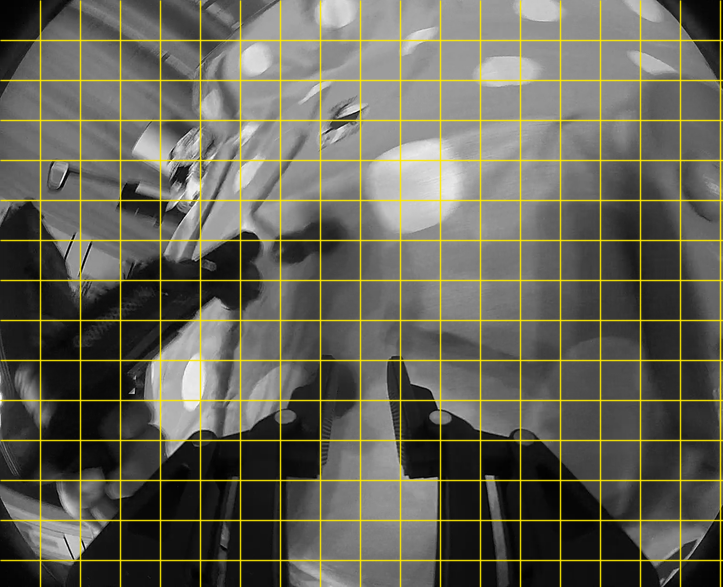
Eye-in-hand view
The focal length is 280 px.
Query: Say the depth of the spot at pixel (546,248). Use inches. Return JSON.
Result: {"result_in": 4.5}
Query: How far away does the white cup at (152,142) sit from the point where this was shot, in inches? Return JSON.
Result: {"result_in": 28.4}
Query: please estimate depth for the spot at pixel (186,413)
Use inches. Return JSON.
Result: {"result_in": 10.6}
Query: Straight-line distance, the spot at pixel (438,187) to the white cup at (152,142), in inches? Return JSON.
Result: {"result_in": 45.5}
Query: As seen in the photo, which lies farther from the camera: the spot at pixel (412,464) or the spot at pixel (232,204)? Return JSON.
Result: {"result": "spot at pixel (232,204)"}
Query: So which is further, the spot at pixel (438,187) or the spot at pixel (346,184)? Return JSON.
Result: {"result": "spot at pixel (346,184)"}
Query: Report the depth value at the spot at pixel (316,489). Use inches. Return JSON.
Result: {"result_in": 6.0}
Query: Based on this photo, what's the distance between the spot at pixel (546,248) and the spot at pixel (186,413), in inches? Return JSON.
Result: {"result_in": 15.2}
